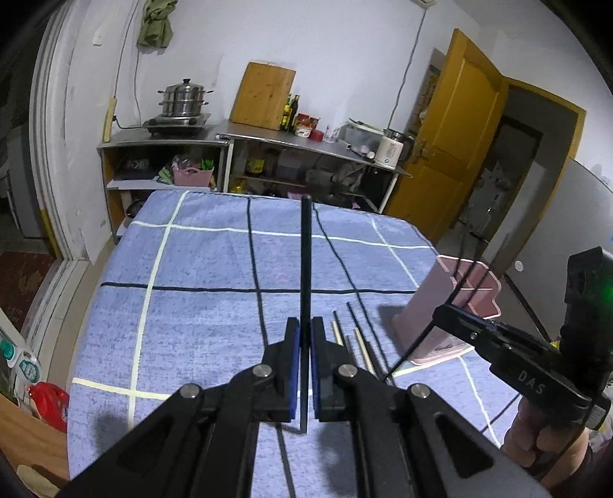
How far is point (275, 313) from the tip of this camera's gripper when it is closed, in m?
0.20

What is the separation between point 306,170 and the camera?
5.039ft

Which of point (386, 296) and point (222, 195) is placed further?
point (222, 195)

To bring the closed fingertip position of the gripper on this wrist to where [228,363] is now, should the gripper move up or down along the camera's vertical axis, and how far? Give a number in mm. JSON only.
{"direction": "down", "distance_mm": 82}

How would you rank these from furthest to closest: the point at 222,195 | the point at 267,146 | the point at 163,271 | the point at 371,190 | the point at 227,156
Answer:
the point at 371,190, the point at 267,146, the point at 227,156, the point at 222,195, the point at 163,271

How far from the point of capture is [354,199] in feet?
5.53

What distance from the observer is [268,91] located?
117.4 cm

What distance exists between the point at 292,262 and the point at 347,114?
58.66 inches

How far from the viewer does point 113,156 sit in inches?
34.30

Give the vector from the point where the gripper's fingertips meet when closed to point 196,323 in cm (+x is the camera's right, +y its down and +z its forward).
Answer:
(-13.6, 4.2, 14.2)

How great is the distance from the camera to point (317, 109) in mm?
1361

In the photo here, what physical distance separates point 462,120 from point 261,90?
4.649 ft

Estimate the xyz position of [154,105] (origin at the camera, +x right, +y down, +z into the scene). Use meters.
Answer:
(-0.957, -1.015, 1.033)

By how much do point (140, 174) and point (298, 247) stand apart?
3.763 ft

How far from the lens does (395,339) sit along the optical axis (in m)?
0.34

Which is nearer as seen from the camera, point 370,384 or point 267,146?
point 370,384

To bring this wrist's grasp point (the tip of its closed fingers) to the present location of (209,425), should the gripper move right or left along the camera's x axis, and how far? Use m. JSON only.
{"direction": "left", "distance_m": 0.031}

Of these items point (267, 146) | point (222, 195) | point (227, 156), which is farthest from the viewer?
point (267, 146)

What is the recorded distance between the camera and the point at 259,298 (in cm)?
33.4

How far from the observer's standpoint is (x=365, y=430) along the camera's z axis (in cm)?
5.2

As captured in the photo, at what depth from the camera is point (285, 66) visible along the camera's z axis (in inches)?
43.75

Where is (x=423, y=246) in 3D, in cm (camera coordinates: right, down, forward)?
(33.7, -4.6, 59.9)

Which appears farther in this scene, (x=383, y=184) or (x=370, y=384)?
(x=383, y=184)

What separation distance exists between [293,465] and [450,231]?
11.541 feet

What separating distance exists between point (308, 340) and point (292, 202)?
0.50 m

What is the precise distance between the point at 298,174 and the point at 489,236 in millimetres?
2721

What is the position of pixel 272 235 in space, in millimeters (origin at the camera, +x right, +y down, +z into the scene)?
(-60, -54, 461)
